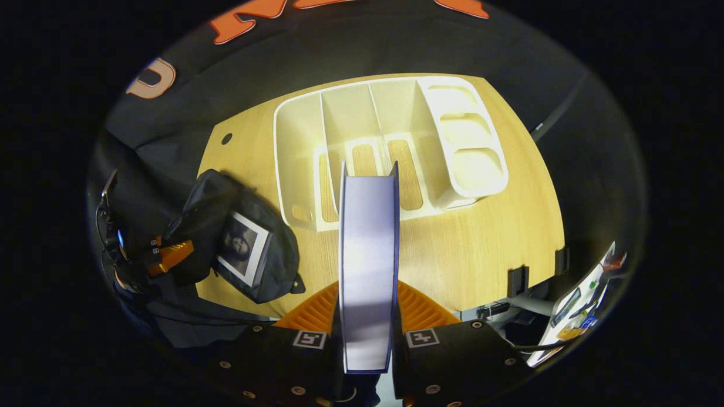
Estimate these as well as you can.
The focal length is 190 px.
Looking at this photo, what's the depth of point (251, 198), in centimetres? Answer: Approximately 40.1cm.
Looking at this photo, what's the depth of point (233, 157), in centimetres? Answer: Approximately 49.8cm.
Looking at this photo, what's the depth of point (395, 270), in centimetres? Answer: Approximately 11.1cm.
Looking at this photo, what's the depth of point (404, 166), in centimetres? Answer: Approximately 38.0cm.
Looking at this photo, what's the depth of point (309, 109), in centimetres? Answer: Approximately 29.2cm.
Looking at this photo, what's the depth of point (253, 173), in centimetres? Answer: Approximately 46.0cm.
